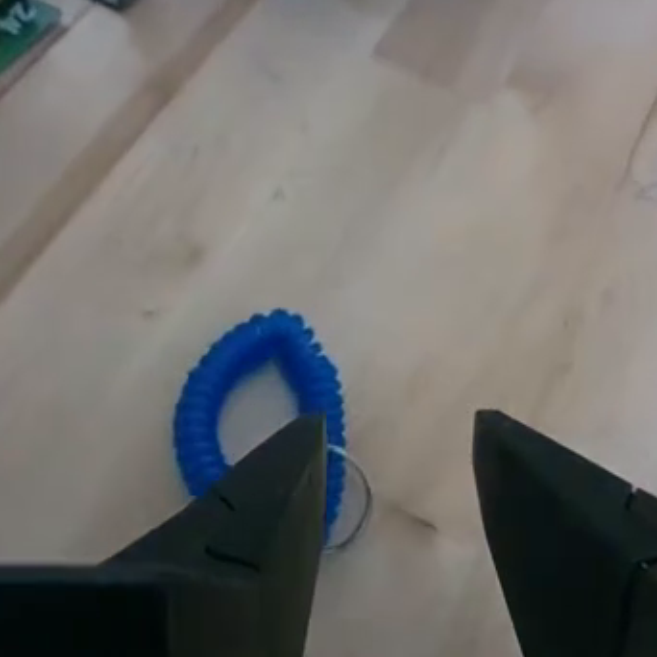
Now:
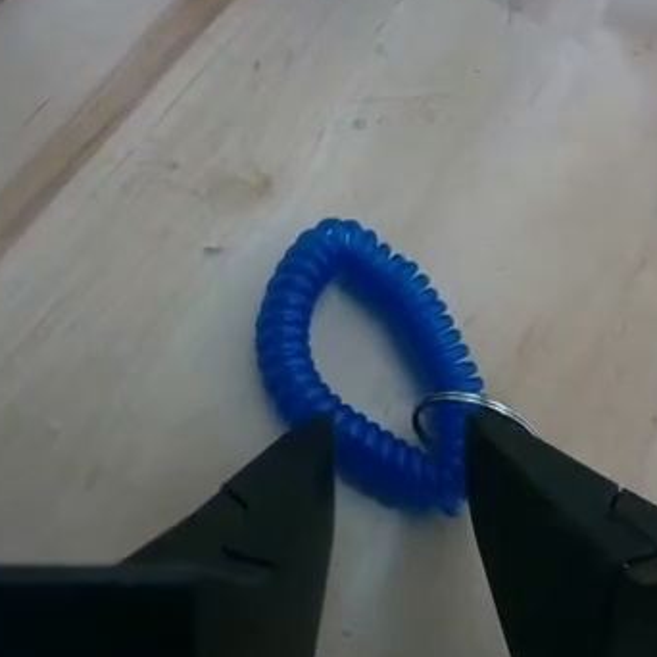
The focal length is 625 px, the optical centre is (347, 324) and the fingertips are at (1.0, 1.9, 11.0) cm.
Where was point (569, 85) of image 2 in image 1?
[472, 146]
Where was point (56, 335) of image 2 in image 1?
[21, 392]
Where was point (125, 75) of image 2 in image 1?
[85, 166]
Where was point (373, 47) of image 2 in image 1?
[298, 124]
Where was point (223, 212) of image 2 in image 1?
[161, 279]
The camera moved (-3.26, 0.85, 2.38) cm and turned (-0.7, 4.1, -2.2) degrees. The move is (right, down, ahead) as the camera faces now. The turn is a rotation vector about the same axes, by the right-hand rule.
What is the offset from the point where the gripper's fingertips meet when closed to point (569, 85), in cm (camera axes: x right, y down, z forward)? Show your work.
Same point in image 1: (472, 146)
Lens distortion: small
Without the rotation = (472, 146) rotated by (0.7, -4.1, 2.2) degrees = (433, 144)
Parallax in x = 433 − 569 = -136 px
Pixels from centre = 433 − 347 = 86 px
Depth = (focal length × move right − pixels from centre × move ahead) ÷ parallax = (625 × (-3.26) − 86 × 2.38) ÷ (-136) = (-2037.5 − 204.68) ÷ (-136) = -2242.18 ÷ (-136) = 16.5 cm
Right of the camera = (x − centre x) × depth ÷ focal length = (569 − 347) × 16.5 ÷ 625 = 5.9 cm
Down from the camera = (y − centre y) × depth ÷ focal length = (85 − 324) × 16.5 ÷ 625 = -6.3 cm
From the fingertips = (right, down, depth) − fingertips = (5.9, -6.3, 16.5) − (1.0, 1.9, 11.0) = (4.9, -8.2, 5.5) cm
Would closing now pinch that exact spot? no
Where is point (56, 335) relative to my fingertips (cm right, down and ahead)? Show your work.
Same point in image 1: (21, 392)
Lens distortion: small
Without the rotation = (21, 392) rotated by (0.7, -4.1, 2.2) degrees = (-40, 373)
Parallax in x = -40 − 56 = -96 px
Pixels from centre = -40 − 347 = -387 px
Depth = (focal length × move right − pixels from centre × move ahead) ÷ parallax = (625 × (-3.26) − (-387) × 2.38) ÷ (-96) = (-2037.5 − (-921.06)) ÷ (-96) = -1116.44 ÷ (-96) = 11.6 cm
Right of the camera = (x − centre x) × depth ÷ focal length = (56 − 347) × 11.6 ÷ 625 = -5.4 cm
Down from the camera = (y − centre y) × depth ÷ focal length = (335 − 324) × 11.6 ÷ 625 = 0.2 cm
From the fingertips = (right, down, depth) − fingertips = (-5.4, 0.2, 11.6) − (1.0, 1.9, 11.0) = (-6.4, -1.7, 0.6) cm
Would closing now pinch that exact spot? no
